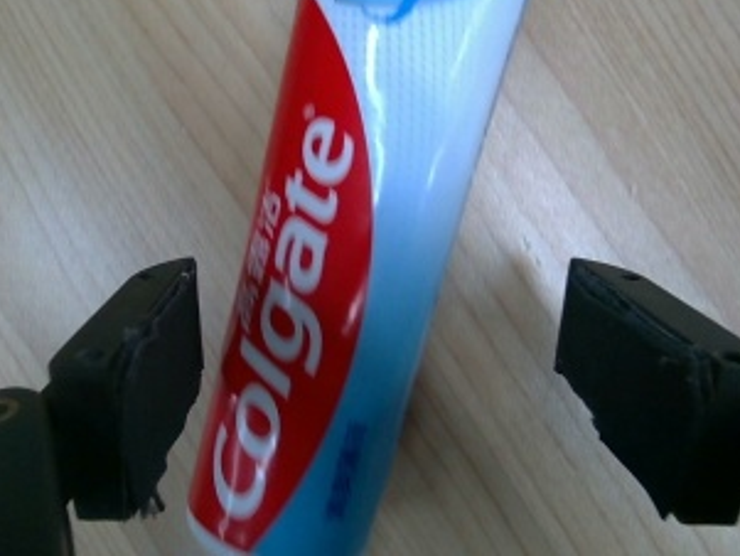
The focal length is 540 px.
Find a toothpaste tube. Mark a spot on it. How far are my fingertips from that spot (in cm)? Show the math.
Where the fingertips would meet: pixel (375, 291), depth ≈ 11.2 cm
Toothpaste tube: pixel (404, 28), depth ≈ 9.4 cm
Forward = object depth - fingertip depth = 9.4 - 11.2 = -1.8 cm
Right of the fingertips ≈ 0.4 cm
Down from the fingertips ≈ -4.8 cm
Total distance = √(forward² + right² + down²) = √((-1.8)² + 0.4² + (-4.8)²) = 5.1 cm
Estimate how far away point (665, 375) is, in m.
0.068
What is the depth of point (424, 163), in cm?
9.5
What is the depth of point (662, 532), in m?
0.119
